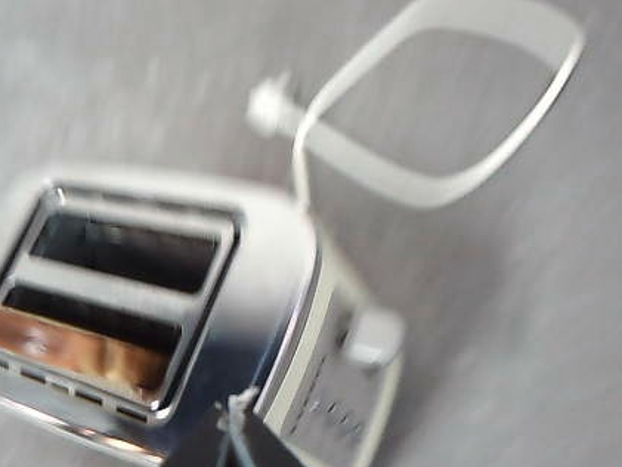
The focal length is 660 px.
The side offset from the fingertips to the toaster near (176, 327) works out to three centimetres to the left.
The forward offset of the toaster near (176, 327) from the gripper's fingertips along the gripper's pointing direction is twenty centimetres.
